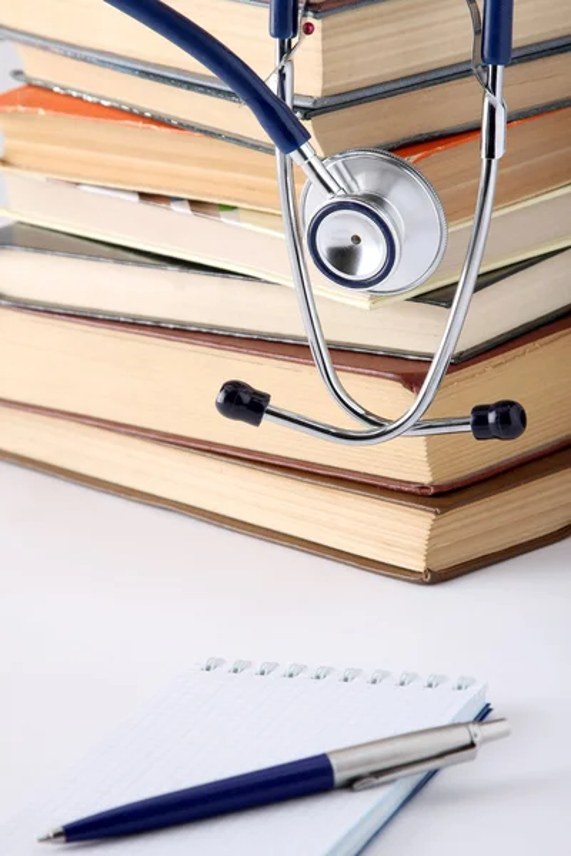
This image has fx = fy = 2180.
Q: i need the depth for the pen clip
Round it.
A: About 23 in.
Q: i need the depth for the blue pen barrel located at (209, 801)
Round it.
A: About 22 in.
Q: i need the depth for the ballpoint pen
Round it.
A: About 22 in.
Q: i need the depth for the stethoscope chest piece
Round it.
A: About 25 in.
Q: i need the depth for the spot at (92, 276)
Round it.
A: About 30 in.
